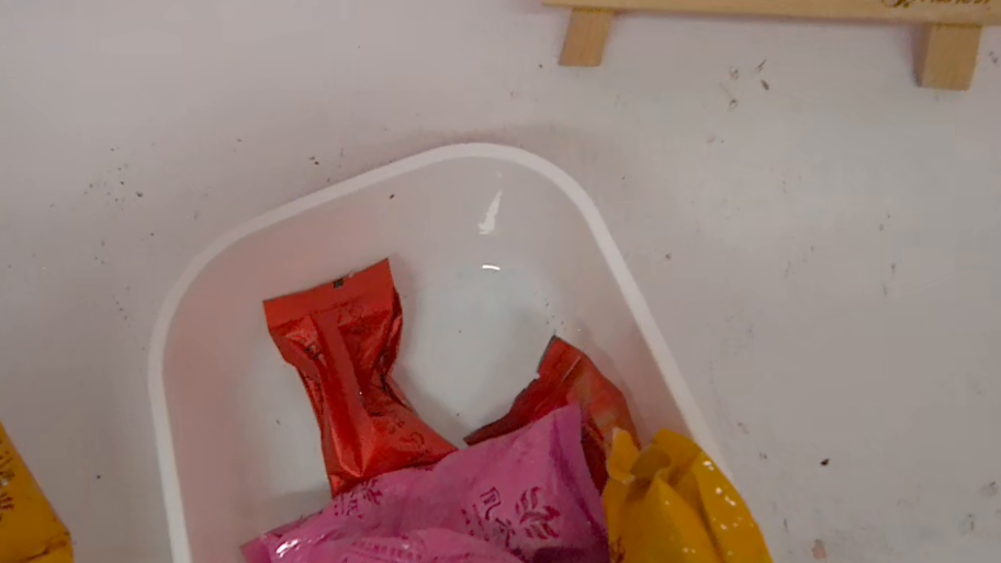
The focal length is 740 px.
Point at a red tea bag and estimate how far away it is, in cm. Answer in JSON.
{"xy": [335, 324], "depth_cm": 28.5}
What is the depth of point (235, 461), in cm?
29.3
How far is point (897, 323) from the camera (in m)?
0.295
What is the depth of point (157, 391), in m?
0.254
